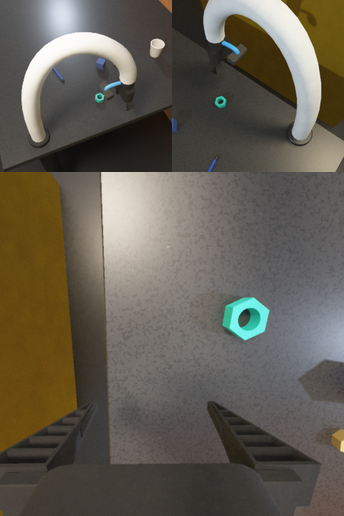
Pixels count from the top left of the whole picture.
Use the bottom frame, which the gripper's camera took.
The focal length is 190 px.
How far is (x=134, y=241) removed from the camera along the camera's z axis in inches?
7.48

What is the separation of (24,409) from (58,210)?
834 millimetres

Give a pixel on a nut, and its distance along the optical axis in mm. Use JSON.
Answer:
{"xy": [254, 320], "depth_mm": 217}

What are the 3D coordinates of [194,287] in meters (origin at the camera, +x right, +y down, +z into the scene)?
(0.024, -0.062, 0.209)

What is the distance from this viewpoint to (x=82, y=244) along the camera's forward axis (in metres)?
0.872

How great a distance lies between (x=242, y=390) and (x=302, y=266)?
0.157 m

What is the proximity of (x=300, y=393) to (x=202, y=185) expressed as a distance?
0.269 metres

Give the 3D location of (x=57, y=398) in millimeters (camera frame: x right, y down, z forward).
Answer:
(-525, 245, 820)

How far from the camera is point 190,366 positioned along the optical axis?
23.2 cm

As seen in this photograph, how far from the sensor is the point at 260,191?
7.66 inches

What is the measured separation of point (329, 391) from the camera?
265 mm

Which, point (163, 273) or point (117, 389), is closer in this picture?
point (163, 273)

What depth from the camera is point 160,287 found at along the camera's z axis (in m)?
0.204

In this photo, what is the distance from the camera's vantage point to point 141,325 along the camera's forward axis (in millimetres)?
212

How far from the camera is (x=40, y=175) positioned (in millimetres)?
656

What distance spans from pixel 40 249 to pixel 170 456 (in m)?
0.816

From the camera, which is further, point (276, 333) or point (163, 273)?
point (276, 333)
